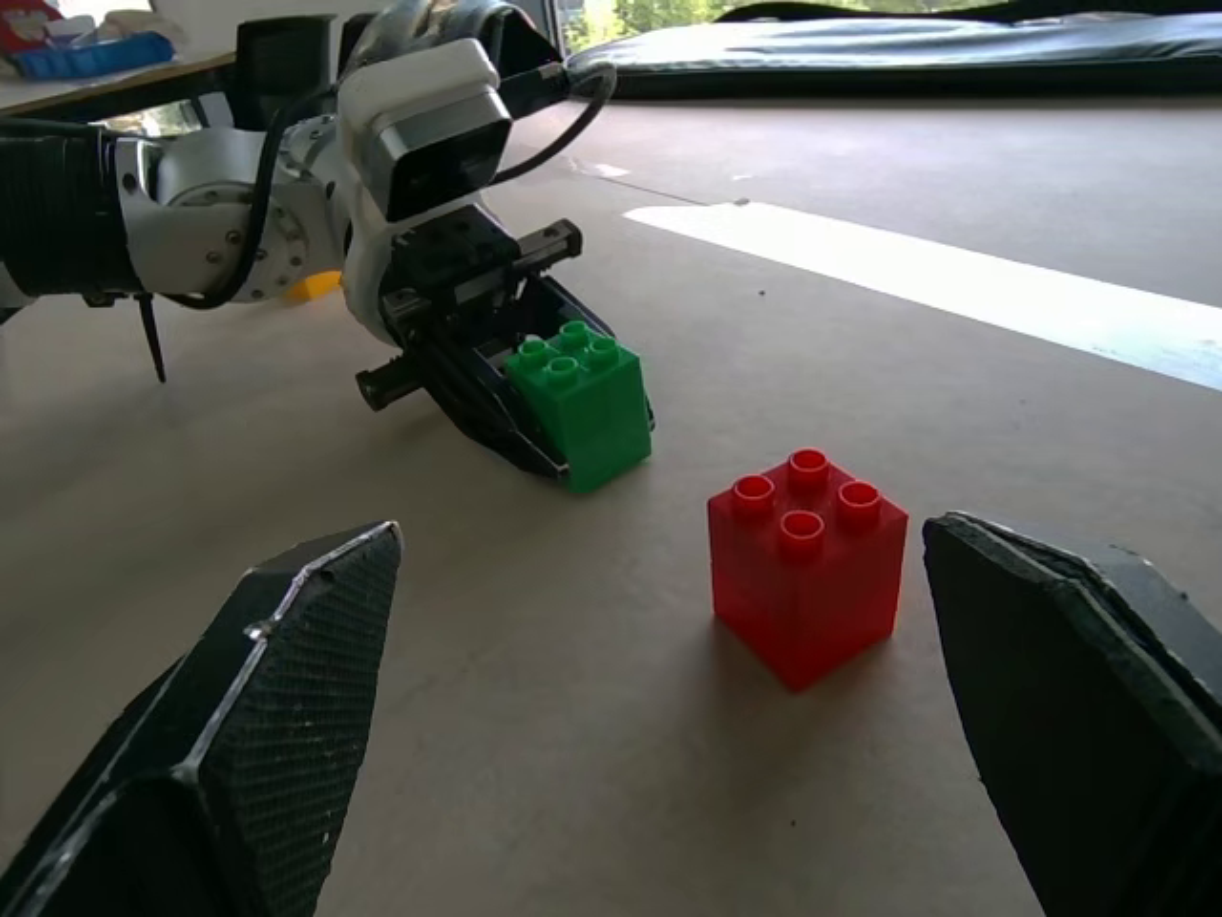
With columns numbered from the right edge, is the column shift that would bring the red cube at [808, 543] to the centre negative or positive?
=> positive
If a robot cleared objects in order of distance from the camera, farthest first, would the red cube at [808, 543] be cleared before the green cube at [579, 381]?
=> no
If the red cube at [808, 543] rolls and bumps the green cube at [579, 381], does the green cube at [579, 381] get pushed left or right as the camera sees it?
=> left
